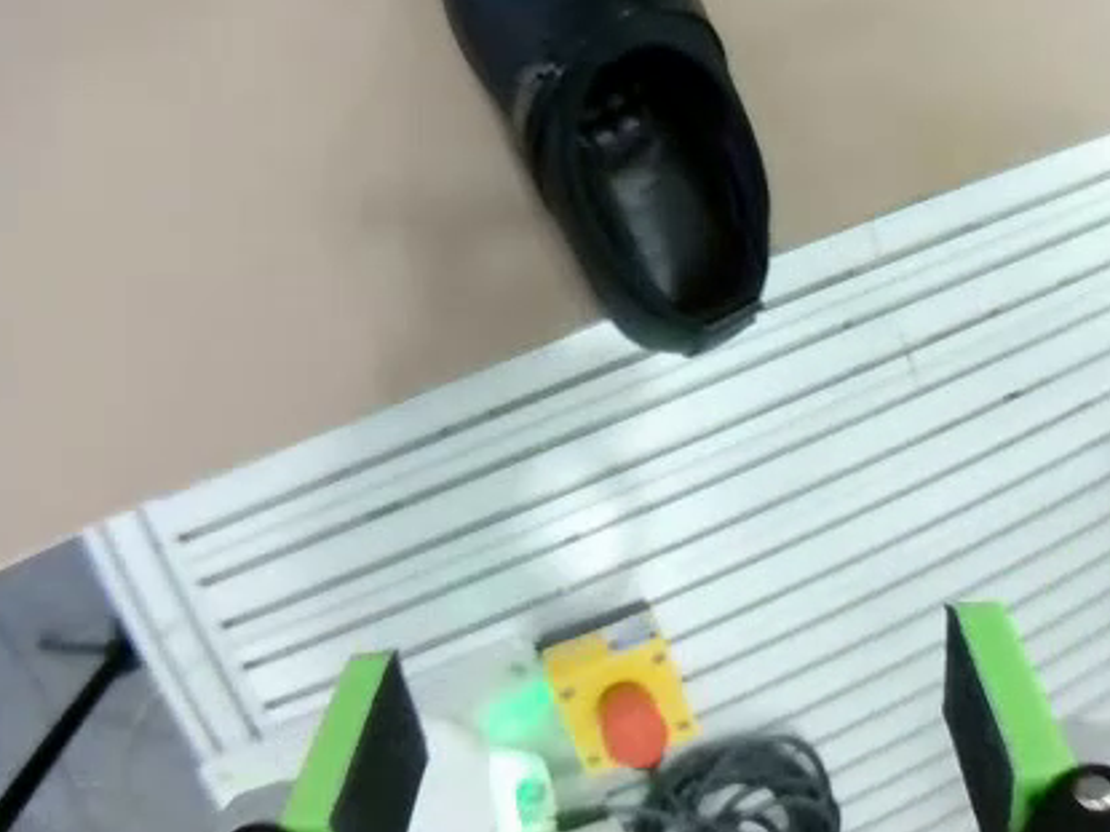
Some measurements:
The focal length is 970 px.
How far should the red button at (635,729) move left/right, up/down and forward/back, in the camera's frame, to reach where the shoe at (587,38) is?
left by 1.0 centimetres, up by 31.3 centimetres, back by 17.9 centimetres
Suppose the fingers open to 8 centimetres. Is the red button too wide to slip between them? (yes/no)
no
